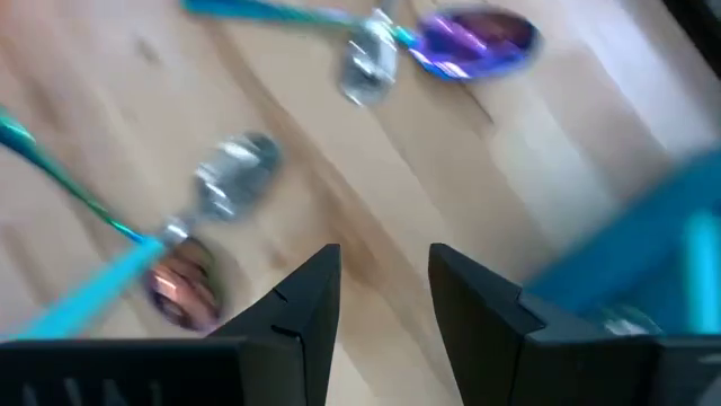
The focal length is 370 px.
Measured along the approach axis, the fingertips are short of the teal handle at pixel (x=68, y=179) by 11 cm.
The lateral move that lines the hand up with the teal handle at pixel (x=68, y=179) is 18 cm to the left.
